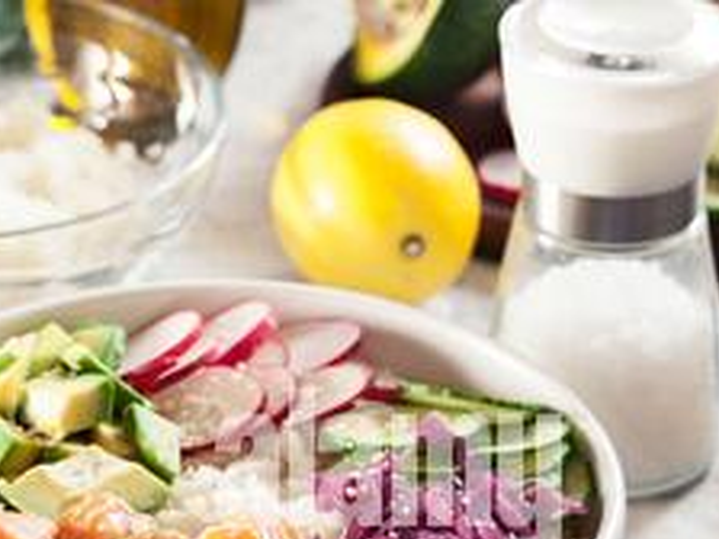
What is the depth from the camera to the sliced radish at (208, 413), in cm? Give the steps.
Edge pixels: (176, 426), (259, 381)
Real size parallel to the image plane: about 2.7 cm
Apparent size = sqrt((259 - 176)^2 + (426 - 381)^2) = 94 px
Focal length: about 2750 px
Depth = focal length * real size / apparent size = 2750 * 2.7 / 94 = 79.0 cm
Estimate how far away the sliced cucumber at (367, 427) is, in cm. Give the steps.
Edge pixels: (318, 431), (417, 423)
Real size parallel to the image plane: about 2.8 cm
Apparent size = sqrt((417 - 318)^2 + (431 - 423)^2) = 99 px
Depth = focal length * real size / apparent size = 2750 * 2.8 / 99 = 77.8 cm
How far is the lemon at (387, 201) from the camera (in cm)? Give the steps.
Edge pixels: (268, 199), (481, 199)
Real size parallel to the image plane: about 7.1 cm
Apparent size = 481 - 268 = 213 px
Depth = focal length * real size / apparent size = 2750 * 7.1 / 213 = 91.7 cm
